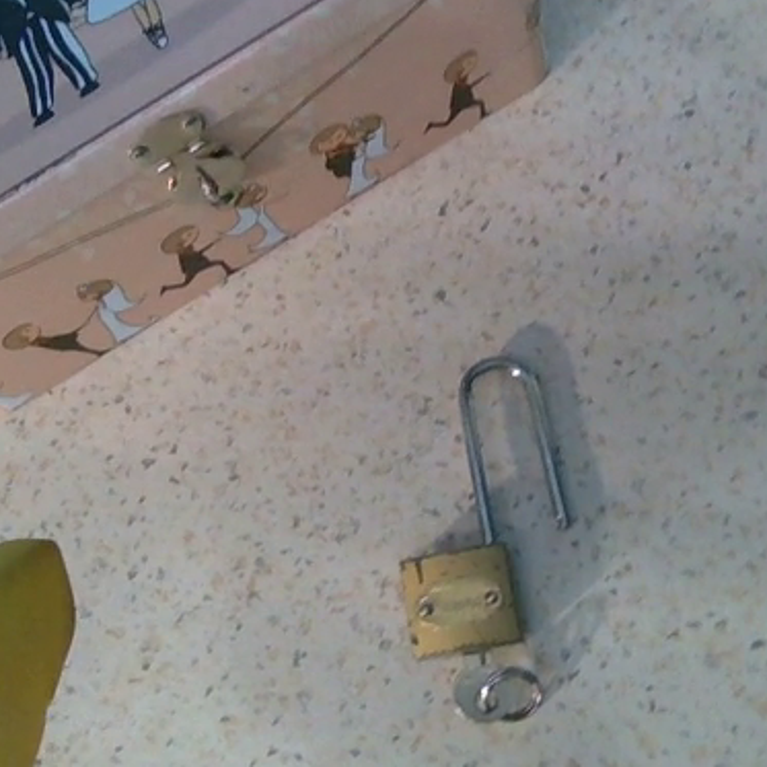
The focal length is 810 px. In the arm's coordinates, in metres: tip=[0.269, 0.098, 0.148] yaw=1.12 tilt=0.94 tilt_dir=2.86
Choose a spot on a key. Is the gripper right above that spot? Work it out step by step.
Key: pixel (498, 687)
Going straight down, the gripper lands at: (551, 636)
Error right in the image: about -0.015 m
Error up in the image: about -0.013 m
Image right, in the arm's axes = (cos(yaw), sin(yaw)) = (cos(1.12), sin(1.12)) = (0.436, 0.900)
Image up, in the arm's axes = (-sin(yaw), cos(yaw)) = (-0.900, 0.436)
Move = error right * image right + error up * image up = -0.015 * (0.436, 0.900) + (-0.013) * (-0.900, 0.436) = (0.005, -0.019) m
Goal = tip + move = (0.269, 0.098) + (0.005, -0.019) = (0.274, 0.079) m
Length of the move = sqrt(0.005^2 + (-0.019)^2) = 0.01965 m
Lined up (within 0.02 m)? 0.01965 < 0.02, so yes
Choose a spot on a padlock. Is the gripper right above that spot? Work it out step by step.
Padlock: pixel (461, 599)
Going straight down, the gripper lands at: (551, 636)
Error right in the image: about -0.022 m
Error up in the image: about 0.009 m
Image right, in the arm's axes = (cos(yaw), sin(yaw)) = (cos(1.12), sin(1.12)) = (0.436, 0.900)
Image up, in the arm's axes = (-sin(yaw), cos(yaw)) = (-0.900, 0.436)
Move = error right * image right + error up * image up = -0.022 * (0.436, 0.900) + 0.009 * (-0.900, 0.436) = (-0.018, -0.016) m
Goal = tip + move = (0.269, 0.098) + (-0.018, -0.016) = (0.251, 0.082) m
Length of the move = sqrt((-0.018)^2 + (-0.016)^2) = 0.024 m
Lined up (within 0.02 m)? 0.024 >= 0.02, so no
